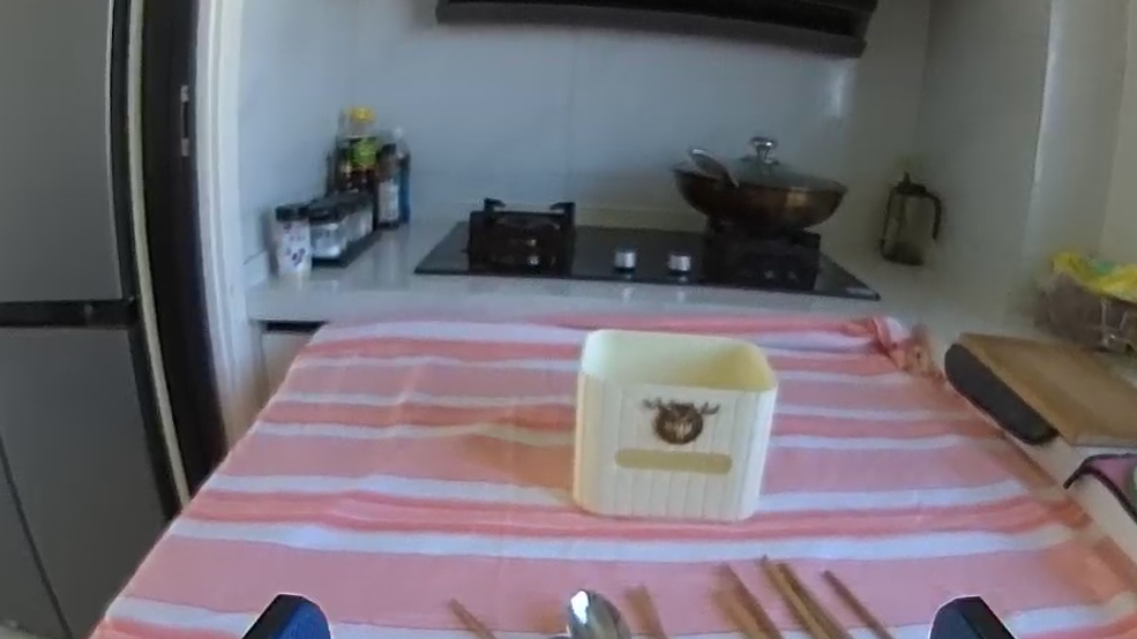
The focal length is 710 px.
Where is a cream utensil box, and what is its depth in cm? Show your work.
Location: (675, 413)
Edge pixels: (576, 420), (768, 432)
Size in the image = √((768 − 576)² + (432 − 420)²) = 192 px
True size ≈ 15.5 cm
Distance = focal length × true size ÷ size in the image = 710 × 15.5 ÷ 192 = 57.3 cm
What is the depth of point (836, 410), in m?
0.827
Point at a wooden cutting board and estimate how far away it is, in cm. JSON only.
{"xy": [1067, 382], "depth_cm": 77.1}
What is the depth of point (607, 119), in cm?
143.1
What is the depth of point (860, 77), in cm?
141.3
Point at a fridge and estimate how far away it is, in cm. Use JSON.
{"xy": [72, 518], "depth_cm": 102.3}
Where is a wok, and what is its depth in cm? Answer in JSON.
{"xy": [758, 195], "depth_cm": 111.9}
